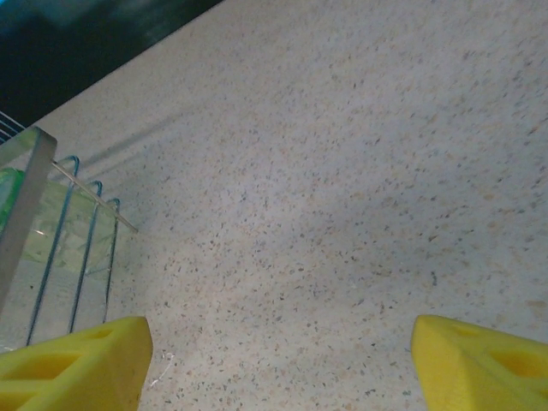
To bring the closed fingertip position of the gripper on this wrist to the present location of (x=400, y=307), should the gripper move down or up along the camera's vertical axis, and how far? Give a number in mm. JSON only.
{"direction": "down", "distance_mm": 20}

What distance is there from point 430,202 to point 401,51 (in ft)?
0.466

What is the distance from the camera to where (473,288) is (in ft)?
0.565

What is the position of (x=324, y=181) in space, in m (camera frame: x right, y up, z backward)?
(0.036, 0.020, -0.247)

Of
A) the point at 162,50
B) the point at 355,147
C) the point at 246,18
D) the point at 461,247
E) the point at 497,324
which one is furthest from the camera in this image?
the point at 162,50

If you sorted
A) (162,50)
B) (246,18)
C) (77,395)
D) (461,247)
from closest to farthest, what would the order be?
(77,395) → (461,247) → (246,18) → (162,50)

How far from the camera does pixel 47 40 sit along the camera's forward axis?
18.84 inches

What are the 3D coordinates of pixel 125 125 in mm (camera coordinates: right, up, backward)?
(-191, 106, -425)

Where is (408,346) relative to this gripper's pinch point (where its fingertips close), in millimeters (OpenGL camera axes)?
(68, -37, -81)

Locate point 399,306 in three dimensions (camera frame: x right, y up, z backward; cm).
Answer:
(6.9, -5.4, -18.4)

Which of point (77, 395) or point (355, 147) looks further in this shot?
point (355, 147)

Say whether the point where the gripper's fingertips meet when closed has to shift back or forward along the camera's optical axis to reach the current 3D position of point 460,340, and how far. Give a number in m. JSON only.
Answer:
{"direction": "back", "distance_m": 0.020}

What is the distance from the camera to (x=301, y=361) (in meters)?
0.194

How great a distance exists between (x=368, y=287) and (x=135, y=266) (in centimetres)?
20.4

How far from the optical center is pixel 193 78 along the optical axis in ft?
1.321

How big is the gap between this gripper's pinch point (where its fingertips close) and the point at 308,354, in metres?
0.115

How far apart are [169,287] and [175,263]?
0.79 inches

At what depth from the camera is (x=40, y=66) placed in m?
0.506

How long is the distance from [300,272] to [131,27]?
0.457 metres

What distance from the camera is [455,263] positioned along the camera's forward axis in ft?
0.595

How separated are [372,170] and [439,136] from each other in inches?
1.89

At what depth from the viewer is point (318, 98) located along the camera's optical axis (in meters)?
0.289

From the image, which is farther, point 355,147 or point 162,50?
point 162,50

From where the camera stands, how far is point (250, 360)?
0.209 m

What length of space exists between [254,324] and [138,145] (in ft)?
0.883

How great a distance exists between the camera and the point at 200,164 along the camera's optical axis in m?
0.320

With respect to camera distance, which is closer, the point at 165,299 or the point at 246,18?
the point at 165,299
